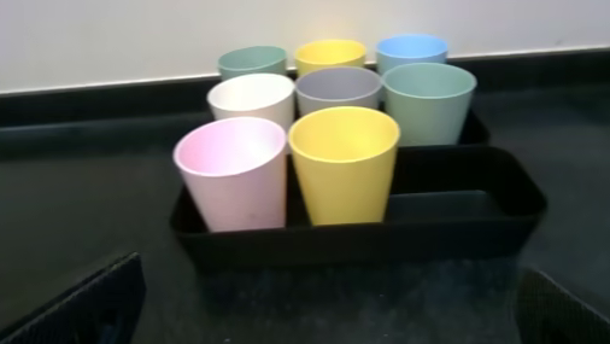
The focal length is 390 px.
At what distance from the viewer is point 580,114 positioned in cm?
42.5

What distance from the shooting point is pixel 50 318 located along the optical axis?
68mm

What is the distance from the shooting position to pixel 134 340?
0.824ft

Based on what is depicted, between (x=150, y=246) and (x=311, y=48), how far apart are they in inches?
10.01

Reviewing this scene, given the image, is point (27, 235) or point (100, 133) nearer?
point (27, 235)

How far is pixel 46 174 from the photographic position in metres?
0.433

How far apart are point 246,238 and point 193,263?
5.6cm

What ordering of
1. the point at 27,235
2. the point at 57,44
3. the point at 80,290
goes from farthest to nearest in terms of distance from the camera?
the point at 57,44
the point at 27,235
the point at 80,290

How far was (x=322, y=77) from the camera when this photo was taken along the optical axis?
366mm

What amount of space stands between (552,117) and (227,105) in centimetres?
35.3

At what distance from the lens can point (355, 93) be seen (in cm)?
36.1

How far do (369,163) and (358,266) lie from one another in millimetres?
86

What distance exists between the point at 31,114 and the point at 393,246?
0.517 m

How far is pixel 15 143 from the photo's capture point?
502mm

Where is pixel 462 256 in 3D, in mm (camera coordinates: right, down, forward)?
(111, 59, 275)

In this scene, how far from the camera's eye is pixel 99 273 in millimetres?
84

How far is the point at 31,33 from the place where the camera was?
478mm

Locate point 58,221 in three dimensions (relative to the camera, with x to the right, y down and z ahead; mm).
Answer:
(-227, 45, 361)

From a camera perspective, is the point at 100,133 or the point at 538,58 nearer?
the point at 538,58

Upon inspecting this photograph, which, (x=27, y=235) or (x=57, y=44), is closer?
(x=27, y=235)

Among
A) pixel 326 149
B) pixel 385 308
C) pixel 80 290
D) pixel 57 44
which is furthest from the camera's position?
pixel 57 44

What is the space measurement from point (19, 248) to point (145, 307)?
0.151m

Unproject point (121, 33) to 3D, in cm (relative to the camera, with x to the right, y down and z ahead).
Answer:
(-22.5, -17.0, 47.4)
